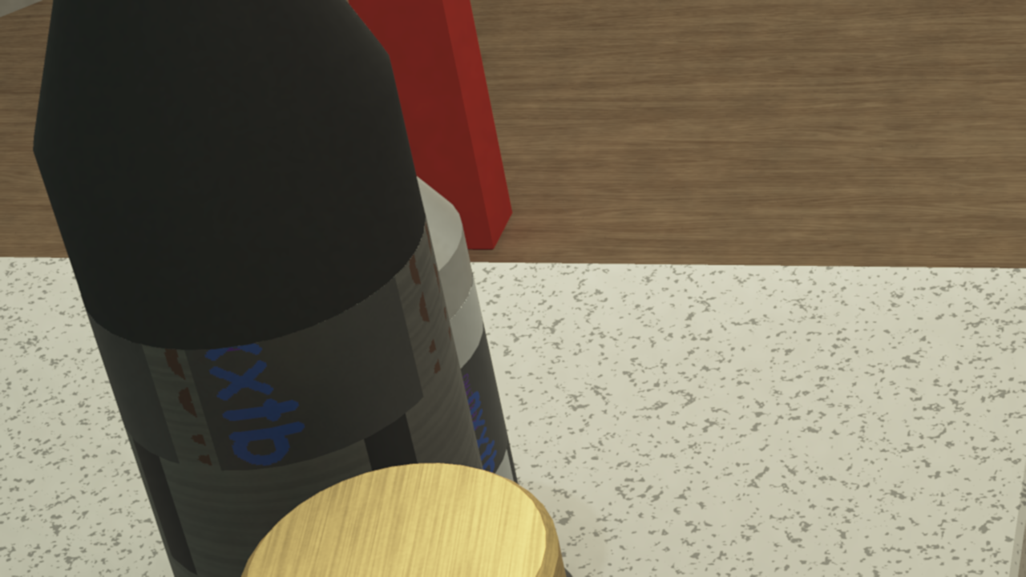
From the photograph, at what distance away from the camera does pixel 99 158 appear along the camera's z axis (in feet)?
1.40

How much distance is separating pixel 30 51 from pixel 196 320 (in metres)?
2.70

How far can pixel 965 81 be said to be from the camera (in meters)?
2.53

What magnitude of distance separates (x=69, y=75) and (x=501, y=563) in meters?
0.13

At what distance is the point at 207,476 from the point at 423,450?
47mm

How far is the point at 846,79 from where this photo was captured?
2.58m

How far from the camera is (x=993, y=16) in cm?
264.9

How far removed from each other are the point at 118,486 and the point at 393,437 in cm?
22.5

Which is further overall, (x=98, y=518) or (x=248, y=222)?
(x=98, y=518)

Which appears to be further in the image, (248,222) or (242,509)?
(242,509)

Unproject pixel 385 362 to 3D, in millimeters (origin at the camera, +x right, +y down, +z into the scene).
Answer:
(-27, 15, 456)

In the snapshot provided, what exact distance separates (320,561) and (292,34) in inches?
4.10

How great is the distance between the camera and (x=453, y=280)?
547 mm

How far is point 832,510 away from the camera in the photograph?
59.9 centimetres

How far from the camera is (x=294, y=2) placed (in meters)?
0.43

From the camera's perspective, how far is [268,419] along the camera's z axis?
450mm

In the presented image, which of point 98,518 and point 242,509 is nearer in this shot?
point 242,509

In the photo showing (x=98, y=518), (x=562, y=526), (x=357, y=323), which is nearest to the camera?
(x=357, y=323)

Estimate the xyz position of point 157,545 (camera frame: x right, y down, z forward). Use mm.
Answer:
(-104, 75, 638)

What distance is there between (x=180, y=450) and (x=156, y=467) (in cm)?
1.3

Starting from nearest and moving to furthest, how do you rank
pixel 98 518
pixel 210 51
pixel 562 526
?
pixel 210 51 → pixel 562 526 → pixel 98 518

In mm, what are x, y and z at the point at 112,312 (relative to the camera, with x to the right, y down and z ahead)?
(-82, 5, 447)

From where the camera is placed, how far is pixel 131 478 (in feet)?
2.19
